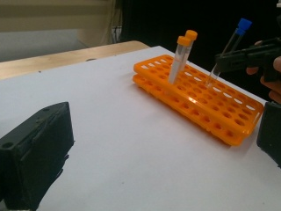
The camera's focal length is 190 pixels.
The orange rack at pixel (204,103) has a depth from the camera of 13 inches.
The blue cap at pixel (243,25) has a depth from the camera of 11 inches.
The point at (279,154) has a depth from the camera of 3 inches.
The point at (69,198) has a depth from the camera of 8 inches.
The point at (42,45) has a depth from the camera of 78 inches.
The point at (176,106) has a depth from the camera of 14 inches.
distance from the blue cap at pixel (243,25) to the orange rack at pixel (204,103) is roughly 5 inches
The image puts the point at (166,71) at a depth of 15 inches.
